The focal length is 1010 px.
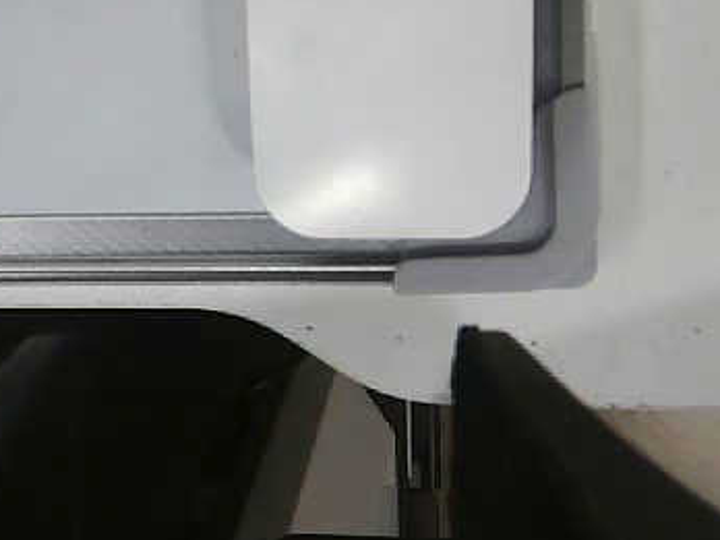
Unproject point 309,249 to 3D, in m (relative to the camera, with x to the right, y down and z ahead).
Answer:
(-0.013, -0.005, 0.256)

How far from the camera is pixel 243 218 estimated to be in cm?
25.8

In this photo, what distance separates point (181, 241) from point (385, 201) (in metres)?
0.062

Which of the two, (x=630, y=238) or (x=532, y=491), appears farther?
(x=630, y=238)

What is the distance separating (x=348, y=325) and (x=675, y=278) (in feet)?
0.275

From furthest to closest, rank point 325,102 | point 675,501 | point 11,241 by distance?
point 11,241
point 325,102
point 675,501

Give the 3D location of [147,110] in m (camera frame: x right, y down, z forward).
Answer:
(-0.055, -0.041, 0.256)

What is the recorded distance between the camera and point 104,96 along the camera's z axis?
0.256m

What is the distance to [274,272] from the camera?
255 millimetres

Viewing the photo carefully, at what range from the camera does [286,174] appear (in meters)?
0.226

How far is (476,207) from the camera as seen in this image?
0.744 feet

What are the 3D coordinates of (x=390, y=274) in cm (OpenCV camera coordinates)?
(0.7, 0.1, 25.3)

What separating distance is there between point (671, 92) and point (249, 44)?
108 mm

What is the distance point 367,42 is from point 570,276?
0.253 ft

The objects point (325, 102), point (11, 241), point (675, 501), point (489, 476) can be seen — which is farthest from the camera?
point (11, 241)

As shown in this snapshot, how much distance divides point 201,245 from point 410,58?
0.256 feet

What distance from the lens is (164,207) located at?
0.260m

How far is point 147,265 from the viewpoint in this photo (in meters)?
0.259

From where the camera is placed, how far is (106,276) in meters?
0.261

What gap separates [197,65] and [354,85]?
54 mm

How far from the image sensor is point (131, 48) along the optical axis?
0.253 metres

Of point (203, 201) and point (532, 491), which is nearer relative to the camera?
point (532, 491)
